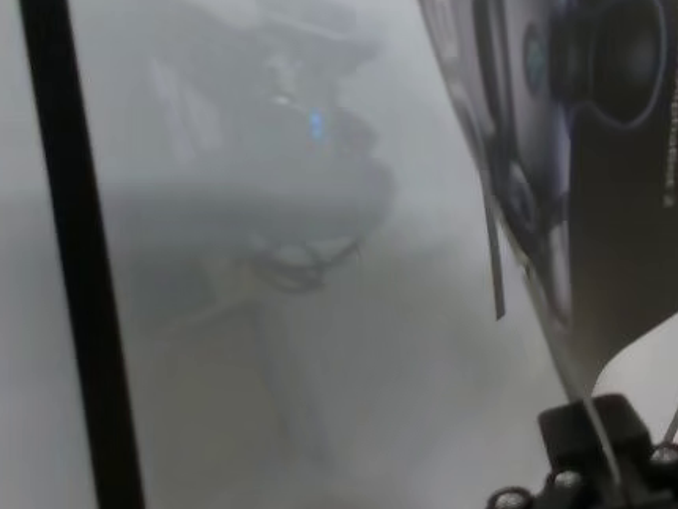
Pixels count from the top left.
Quick one: depth of the spot at (60,482)?
The distance between the lens and the spot at (60,482) is 8.7 in.
Depth of the spot at (55,349) from the viewer?
The spot at (55,349) has a depth from the camera of 8.7 in.
How far does the spot at (314,92) lie from the point of view of this shot?
The depth of the spot at (314,92) is 13.4 in.
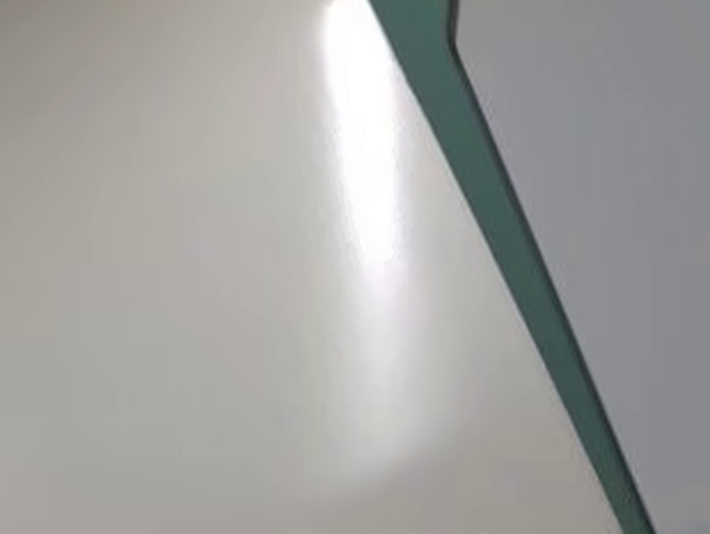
Quick one: depth of the spot at (170,367)?
The distance between the lens and the spot at (170,367) is 53.0 in.
Depth of the spot at (150,145) from the viewer?
The spot at (150,145) has a depth from the camera of 59.1 in.
How far does the spot at (216,143) lie from the point of view of this shot?
The depth of the spot at (216,143) is 58.4 in.
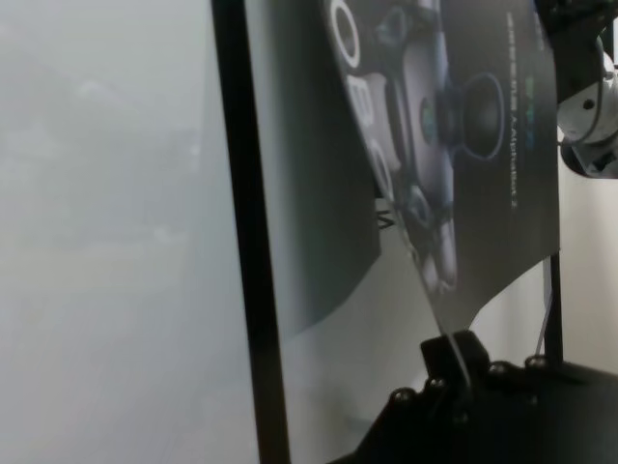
Quick one: depth of the spot at (583,235)?
The distance between the lens and the spot at (583,235) is 60.7 in.
Depth of the spot at (603,252) from the viewer?
The spot at (603,252) has a depth from the camera of 59.8 in.
How far does the spot at (570,332) lie from the point of view of this shot?
The depth of the spot at (570,332) is 61.5 in.
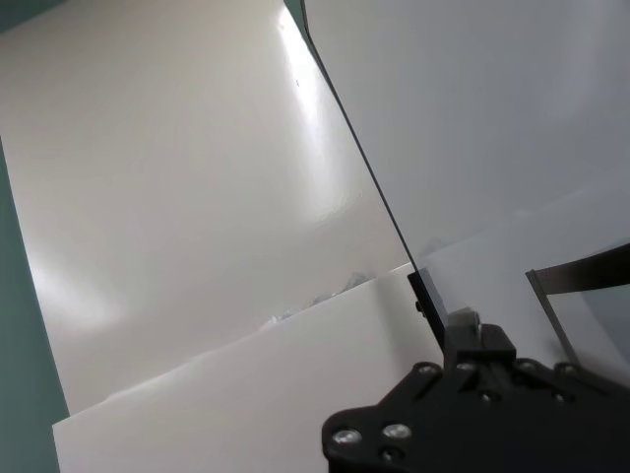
Quick one: depth of the spot at (349,206)?
The distance between the lens and the spot at (349,206) is 47.5 in.
Depth of the spot at (119,334) from the viewer?
The spot at (119,334) has a depth from the camera of 48.1 in.
How far does the spot at (287,306) lie from the point of view of this shot?
The depth of the spot at (287,306) is 45.6 in.
